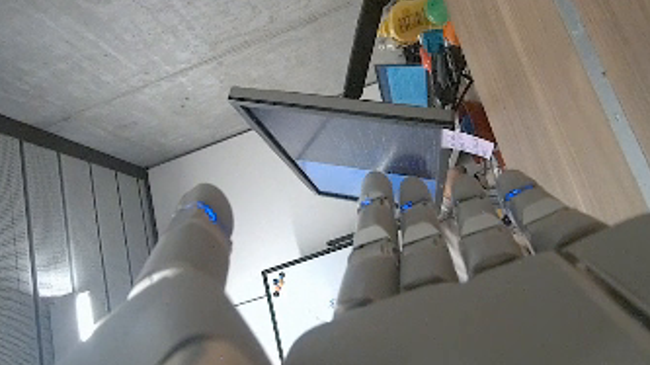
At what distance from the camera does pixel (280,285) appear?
roughly 2.144 metres
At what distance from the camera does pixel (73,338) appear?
roughly 1.664 metres
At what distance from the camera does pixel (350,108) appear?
roughly 0.673 metres
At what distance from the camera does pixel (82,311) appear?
roughly 1.723 metres
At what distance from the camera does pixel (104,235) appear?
roughly 2.125 metres
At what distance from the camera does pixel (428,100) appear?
roughly 1.770 metres
